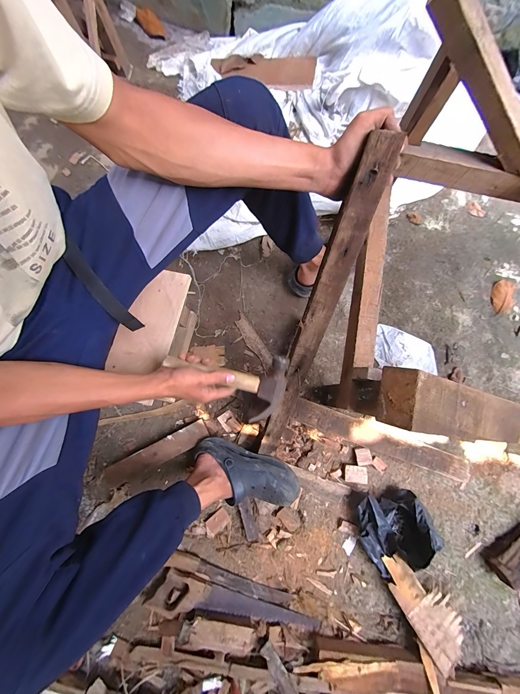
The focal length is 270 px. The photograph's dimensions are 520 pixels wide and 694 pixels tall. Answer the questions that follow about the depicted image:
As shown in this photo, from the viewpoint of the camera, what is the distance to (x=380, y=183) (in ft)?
1.129

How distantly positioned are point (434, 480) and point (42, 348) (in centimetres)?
92.0

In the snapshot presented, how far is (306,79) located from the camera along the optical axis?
90.7 cm

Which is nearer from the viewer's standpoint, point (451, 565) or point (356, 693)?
point (356, 693)

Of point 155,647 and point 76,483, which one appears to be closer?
point 76,483

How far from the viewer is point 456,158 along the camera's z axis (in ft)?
1.715

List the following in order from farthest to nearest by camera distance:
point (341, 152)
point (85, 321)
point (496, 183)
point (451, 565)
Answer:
point (451, 565) → point (496, 183) → point (85, 321) → point (341, 152)

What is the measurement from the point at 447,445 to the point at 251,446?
1.713ft

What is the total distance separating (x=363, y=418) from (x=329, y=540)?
320 millimetres

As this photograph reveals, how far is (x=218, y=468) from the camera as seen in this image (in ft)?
2.124

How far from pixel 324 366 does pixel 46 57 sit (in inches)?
28.77

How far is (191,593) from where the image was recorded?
2.161 feet

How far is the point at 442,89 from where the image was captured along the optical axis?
17.18 inches

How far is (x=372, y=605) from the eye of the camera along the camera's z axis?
2.238ft

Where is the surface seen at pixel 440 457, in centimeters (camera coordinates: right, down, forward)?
(45.5, 27.8, 69.7)

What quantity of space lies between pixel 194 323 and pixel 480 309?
850 millimetres

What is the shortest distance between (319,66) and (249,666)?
1713 mm

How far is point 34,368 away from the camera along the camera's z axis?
1.174 ft

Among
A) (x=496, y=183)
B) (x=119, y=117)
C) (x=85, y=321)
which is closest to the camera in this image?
(x=119, y=117)

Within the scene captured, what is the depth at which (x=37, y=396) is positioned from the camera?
1.113 feet

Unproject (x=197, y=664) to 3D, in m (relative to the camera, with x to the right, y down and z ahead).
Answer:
(-0.145, 0.729, 0.631)

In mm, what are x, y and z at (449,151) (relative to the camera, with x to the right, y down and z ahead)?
(370, -385, 528)

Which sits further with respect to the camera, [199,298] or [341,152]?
[199,298]
